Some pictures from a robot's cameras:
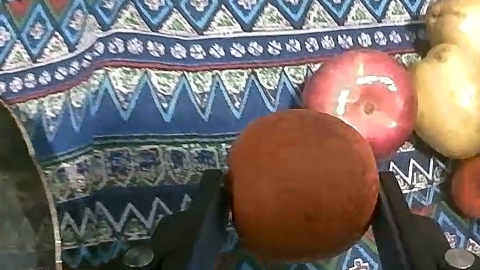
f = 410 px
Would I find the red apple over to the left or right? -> Right.
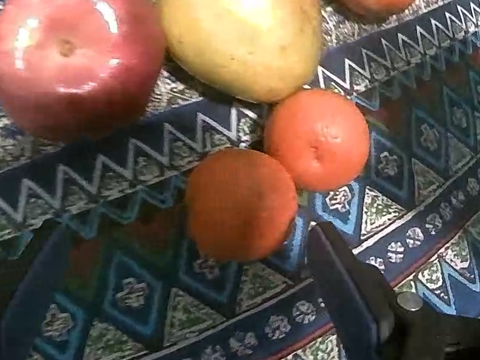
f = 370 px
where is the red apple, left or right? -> Left.
